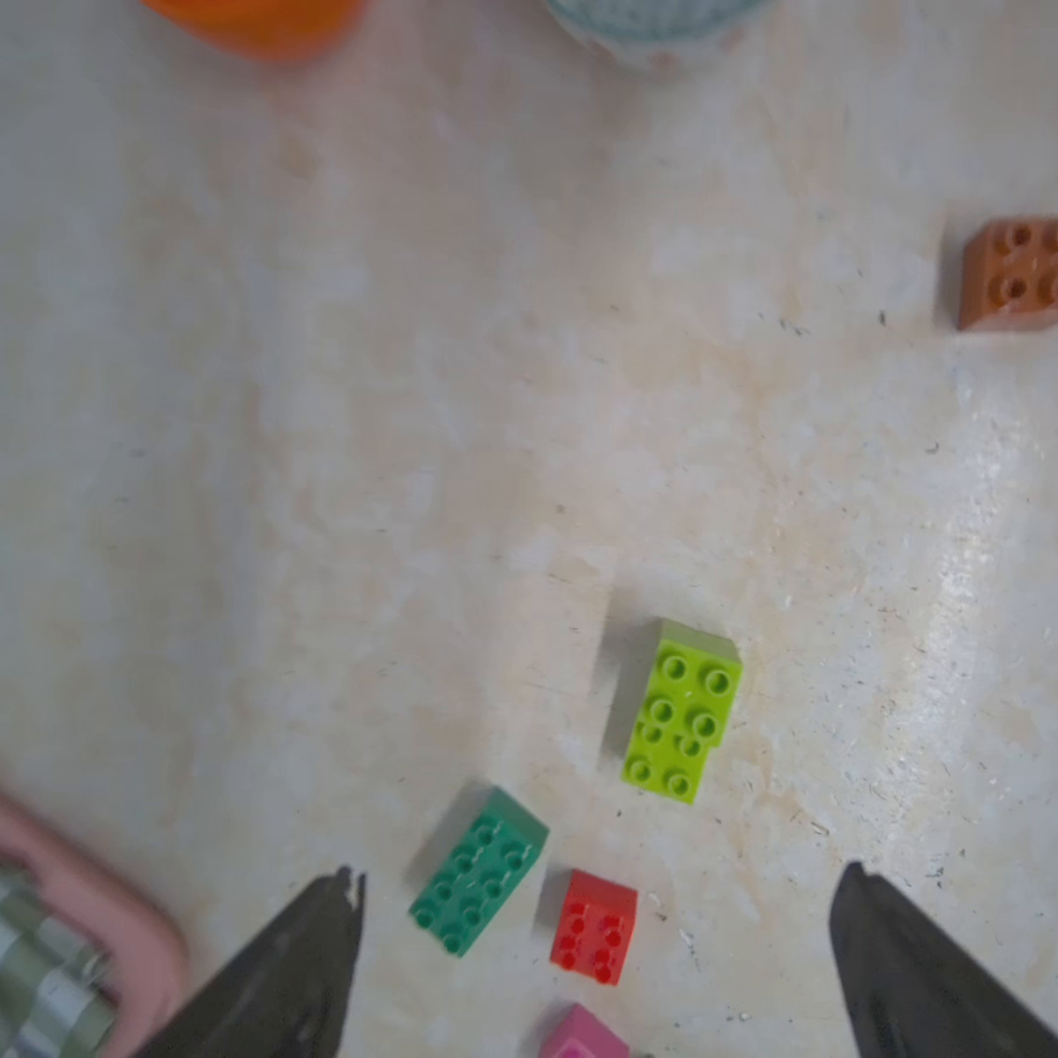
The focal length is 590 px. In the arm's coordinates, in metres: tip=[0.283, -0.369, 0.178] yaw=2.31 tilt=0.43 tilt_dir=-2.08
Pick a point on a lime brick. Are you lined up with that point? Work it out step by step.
Lime brick: pixel (687, 699)
Where the gripper would land: (636, 664)
Error right in the picture ≈ 0.021 m
Error up in the picture ≈ -0.005 m
Picture right, in the arm's axes = (cos(yaw), sin(yaw)) = (cos(2.31), sin(2.31)) = (-0.674, 0.739)
Picture up, in the arm's axes = (-sin(yaw), cos(yaw)) = (-0.739, -0.674)
Move = error right · picture right + error up · picture up = 0.021 · (-0.674, 0.739) + (-0.005) · (-0.739, -0.674) = (-0.010, 0.019) m
New position = tip + move = (0.283, -0.369) + (-0.010, 0.019) = (0.273, -0.350) m
Length of the move = √((-0.010)² + 0.019²) = 0.021 m
Lined up (within 0.02 m)? 0.021 ≥ 0.02, so no
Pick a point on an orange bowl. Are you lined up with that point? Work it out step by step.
Orange bowl: pixel (287, 34)
Where the gripper would land: (636, 664)
Error right in the picture ≈ -0.118 m
Error up in the picture ≈ 0.215 m
Picture right, in the arm's axes = (cos(yaw), sin(yaw)) = (cos(2.31), sin(2.31)) = (-0.674, 0.739)
Picture up, in the arm's axes = (-sin(yaw), cos(yaw)) = (-0.739, -0.674)
Move = error right · picture right + error up · picture up = -0.118 · (-0.674, 0.739) + 0.215 · (-0.739, -0.674) = (-0.079, -0.232) m
New position = tip + move = (0.283, -0.369) + (-0.079, -0.232) = (0.204, -0.601) m
Length of the move = √((-0.079)² + (-0.232)²) = 0.245 m
Lined up (within 0.02 m)? 0.245 ≥ 0.02, so no
